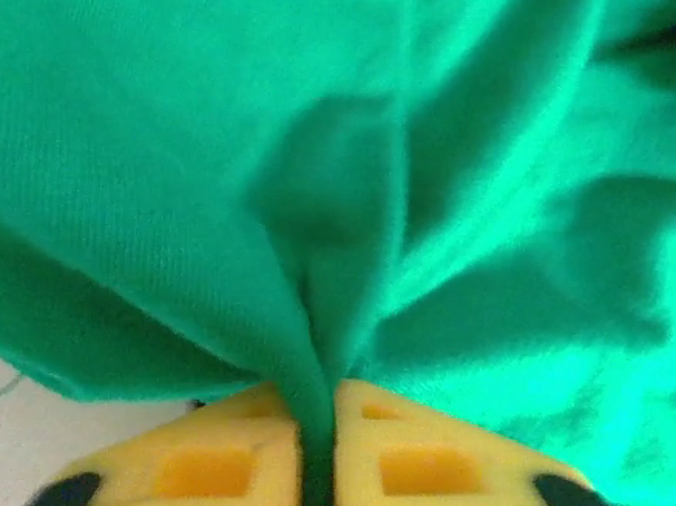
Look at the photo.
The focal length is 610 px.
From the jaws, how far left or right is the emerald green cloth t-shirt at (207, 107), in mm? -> 19 to the left
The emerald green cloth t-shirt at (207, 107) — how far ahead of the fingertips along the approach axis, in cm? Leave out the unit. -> 3.3
